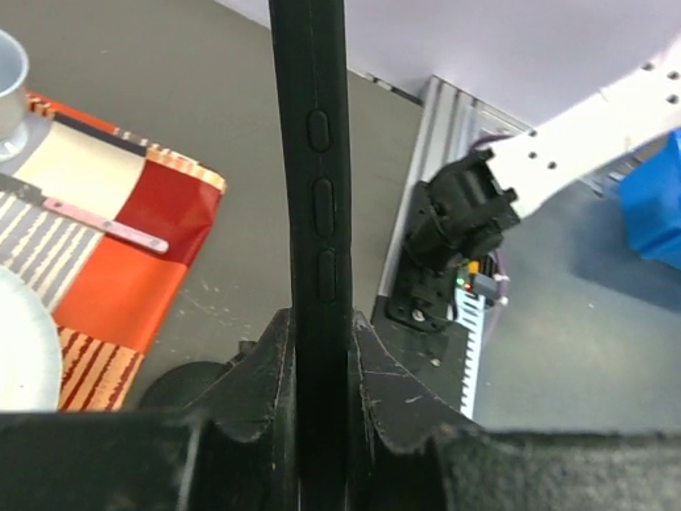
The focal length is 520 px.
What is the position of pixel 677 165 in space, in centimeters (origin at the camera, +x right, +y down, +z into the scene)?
(45.8, -12.3, 71.0)

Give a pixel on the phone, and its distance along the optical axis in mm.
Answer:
(311, 138), 89 mm

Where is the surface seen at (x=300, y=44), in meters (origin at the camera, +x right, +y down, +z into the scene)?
(-0.006, -0.034, 0.082)

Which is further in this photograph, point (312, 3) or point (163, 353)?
point (163, 353)

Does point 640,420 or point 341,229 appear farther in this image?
point 640,420

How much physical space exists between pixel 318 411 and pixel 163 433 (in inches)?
3.05

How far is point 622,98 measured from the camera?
0.432 metres

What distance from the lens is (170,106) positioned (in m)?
0.570

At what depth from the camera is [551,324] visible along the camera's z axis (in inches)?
24.93

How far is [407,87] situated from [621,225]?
382mm

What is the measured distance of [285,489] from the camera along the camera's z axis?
0.080 m

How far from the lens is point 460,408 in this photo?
20.76 inches

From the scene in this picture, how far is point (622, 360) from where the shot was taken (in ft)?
2.133

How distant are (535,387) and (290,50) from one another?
0.574 m

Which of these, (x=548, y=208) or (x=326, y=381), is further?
(x=548, y=208)

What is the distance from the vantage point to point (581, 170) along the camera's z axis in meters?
0.449

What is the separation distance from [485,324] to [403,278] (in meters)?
0.113

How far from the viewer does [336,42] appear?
83 mm
